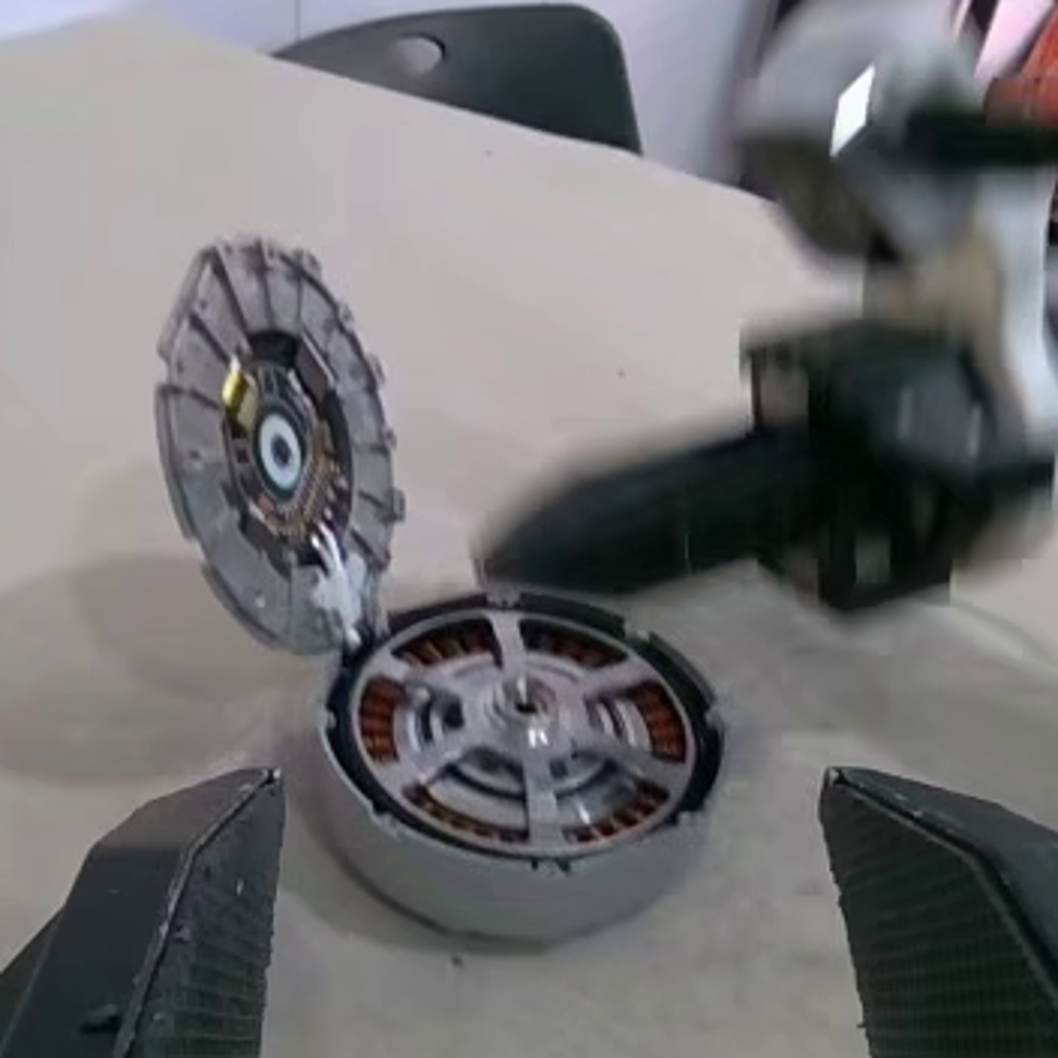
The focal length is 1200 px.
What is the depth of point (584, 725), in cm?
25.9
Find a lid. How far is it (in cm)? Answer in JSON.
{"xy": [275, 440], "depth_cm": 23.5}
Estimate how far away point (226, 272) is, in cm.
22.4
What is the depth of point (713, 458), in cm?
25.9
